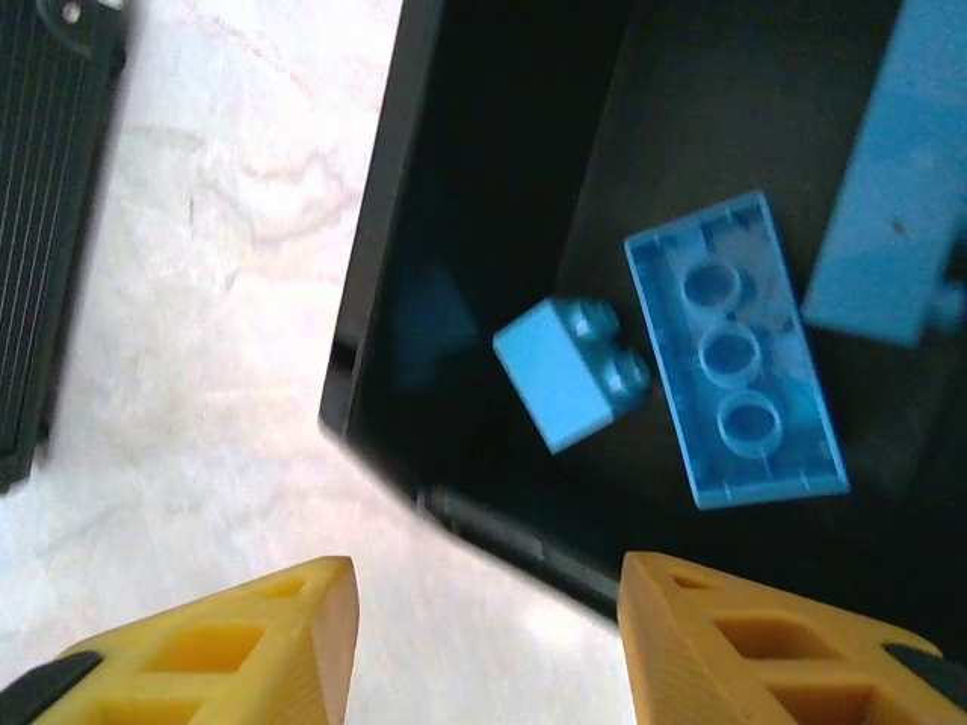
Operator: Measured only along the gripper's pointing direction, how far away from the fingertips is the black bin @ (452, 182) in mm?
Robot: The approach depth from the fingertips to the black bin @ (452, 182) is about 58mm.
Operator: To line the hand up with the black bin @ (452, 182), how far left or right, and how far up or down in mm?
Robot: You point straight at the black bin @ (452, 182) after moving 7mm left and 52mm up.
